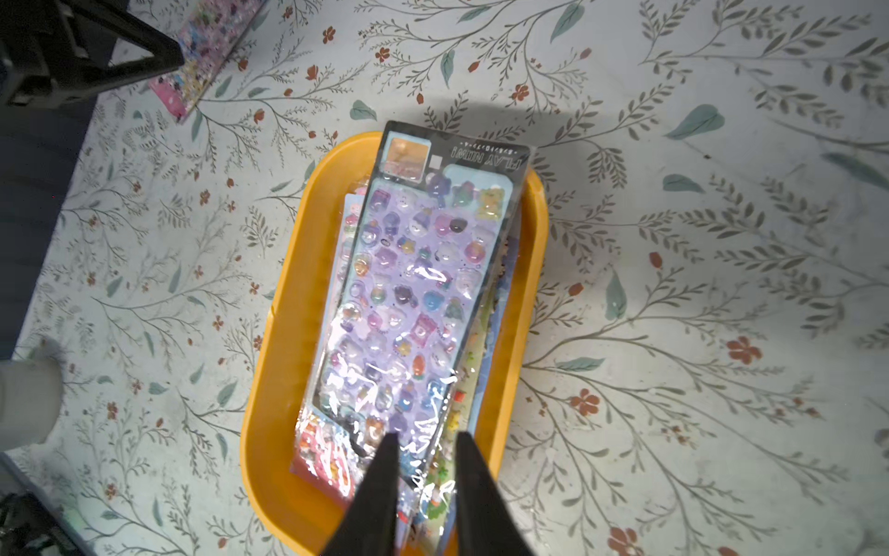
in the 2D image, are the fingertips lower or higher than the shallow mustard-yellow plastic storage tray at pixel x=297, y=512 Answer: The fingertips are higher in the 2D image.
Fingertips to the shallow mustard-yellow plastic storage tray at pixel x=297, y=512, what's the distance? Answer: 0.170 m away.
